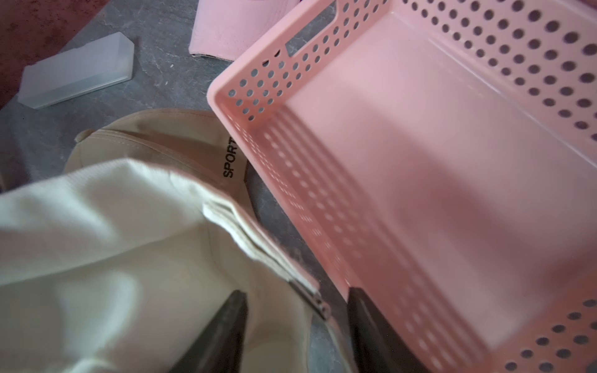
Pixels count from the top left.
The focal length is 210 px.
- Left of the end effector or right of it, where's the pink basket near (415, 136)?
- right
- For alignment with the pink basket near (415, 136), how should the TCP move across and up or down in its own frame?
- right by 12.9 centimeters; up by 2.8 centimeters
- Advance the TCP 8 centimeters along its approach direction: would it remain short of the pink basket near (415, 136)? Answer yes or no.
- yes
